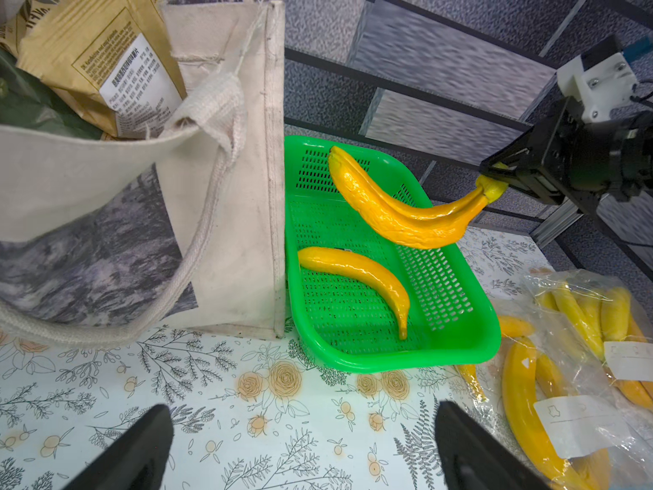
Lateral offset, tool tip to the cream tote bag at [86, 199] (meters)? Round it. Use signs: + is left. +0.09
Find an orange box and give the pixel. Not in this picture
Locate the green basket with one point. [395, 360]
